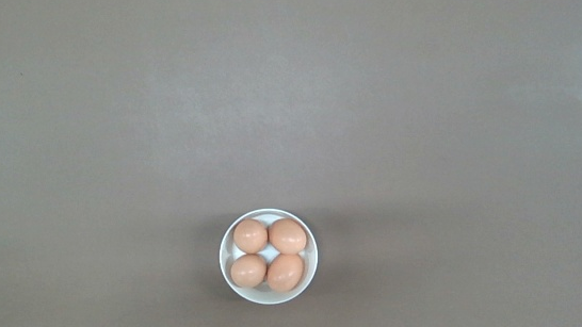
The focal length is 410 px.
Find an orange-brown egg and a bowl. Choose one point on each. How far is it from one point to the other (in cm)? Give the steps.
Orange-brown egg: at (247, 271), depth ≈ 50.4 cm
Bowl: at (261, 293), depth ≈ 51.9 cm
Offset in the image plane ≈ 3.5 cm
Depth offset = 51.9 - 50.4 = 1.5 cm
Distance = √(offset in the image plane² + depth offset²) = √(3.5² + 1.5²) = 3.8 cm
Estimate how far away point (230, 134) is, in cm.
53.1
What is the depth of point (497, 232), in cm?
54.8
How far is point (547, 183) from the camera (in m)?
0.540
